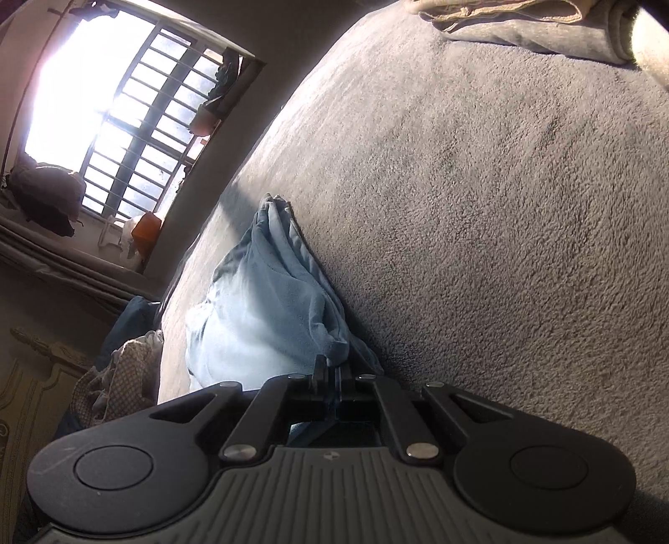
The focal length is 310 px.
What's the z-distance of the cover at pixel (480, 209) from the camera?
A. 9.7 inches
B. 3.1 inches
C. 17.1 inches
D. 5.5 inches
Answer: D
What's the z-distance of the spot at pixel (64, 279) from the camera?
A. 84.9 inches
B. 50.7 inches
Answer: B
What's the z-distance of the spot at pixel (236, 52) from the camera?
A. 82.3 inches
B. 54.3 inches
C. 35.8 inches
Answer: B
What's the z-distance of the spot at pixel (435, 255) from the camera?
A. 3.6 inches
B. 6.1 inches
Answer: B
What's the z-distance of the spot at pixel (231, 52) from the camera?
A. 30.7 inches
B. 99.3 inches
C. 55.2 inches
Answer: C
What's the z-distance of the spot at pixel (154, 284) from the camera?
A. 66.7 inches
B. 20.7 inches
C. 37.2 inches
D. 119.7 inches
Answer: A
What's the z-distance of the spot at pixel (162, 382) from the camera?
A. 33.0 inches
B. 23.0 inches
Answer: B
